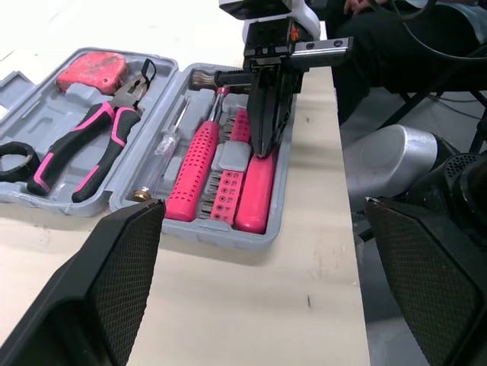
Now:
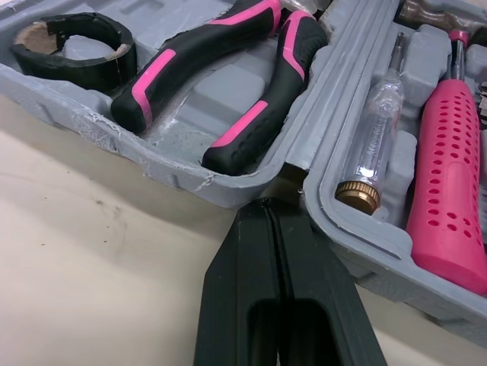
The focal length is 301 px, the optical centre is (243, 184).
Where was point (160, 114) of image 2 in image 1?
[55, 183]
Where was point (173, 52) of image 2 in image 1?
[52, 154]
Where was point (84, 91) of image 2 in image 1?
[12, 184]
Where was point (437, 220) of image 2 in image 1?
[172, 196]
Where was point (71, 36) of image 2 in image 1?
[3, 156]
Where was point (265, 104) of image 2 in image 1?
[98, 166]
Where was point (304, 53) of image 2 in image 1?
[123, 131]
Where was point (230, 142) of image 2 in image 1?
[81, 189]
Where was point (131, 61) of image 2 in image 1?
[35, 161]
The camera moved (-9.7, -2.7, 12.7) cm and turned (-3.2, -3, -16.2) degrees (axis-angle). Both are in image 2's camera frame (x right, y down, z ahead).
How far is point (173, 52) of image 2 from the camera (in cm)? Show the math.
In image 1: (52, 154)
Lens distortion: small
Corrected for the turn = (52, 154) rotated by (3.2, 3, 16.2) degrees = (89, 89)
Shift in x = 89 - 173 = -84 px
Pixels from centre = 89 - 243 = -154 px
Depth = (focal length * move right - pixels from centre * move ahead) / shift = (301 * (-9.7) - (-154) * 12.7) / (-84) = (-2919.7 - (-1955.8)) / (-84) = -963.9 / (-84) = 11.5 cm
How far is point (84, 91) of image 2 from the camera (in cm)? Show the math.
In image 1: (12, 184)
Lens distortion: small
Corrected for the turn = (12, 184) rotated by (3.2, 3, 16.2) degrees = (45, 107)
Shift in x = 45 - 84 = -39 px
Pixels from centre = 45 - 243 = -198 px
Depth = (focal length * move right - pixels from centre * move ahead) / shift = (301 * (-9.7) - (-198) * 12.7) / (-39) = (-2919.7 - (-2514.6)) / (-39) = -405.1 / (-39) = 10.4 cm
